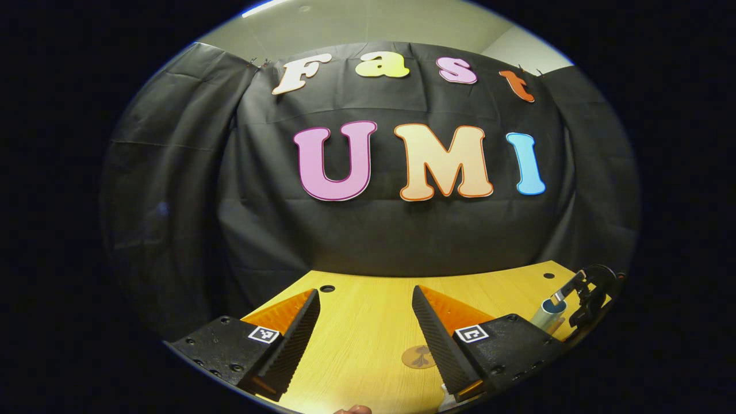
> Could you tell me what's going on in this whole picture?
A fisheye view looks out over two gripper fingers with orange inner parts and small black-and-white markers, above a light wooden table. Behind the table hangs a dark cloth with colourful letters spelling "Fast UMI". At the right edge of the table there is a cylindrical object beside some black equipment.
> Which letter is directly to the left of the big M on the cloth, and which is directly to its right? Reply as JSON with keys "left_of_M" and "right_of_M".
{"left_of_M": "U", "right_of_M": "I"}
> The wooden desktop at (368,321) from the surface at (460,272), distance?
427 mm
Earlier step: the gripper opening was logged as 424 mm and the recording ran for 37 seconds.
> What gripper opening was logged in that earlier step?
424 mm
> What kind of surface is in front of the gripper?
It is a light, yellowish wooden tabletop.
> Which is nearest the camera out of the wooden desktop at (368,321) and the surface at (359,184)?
the wooden desktop at (368,321)
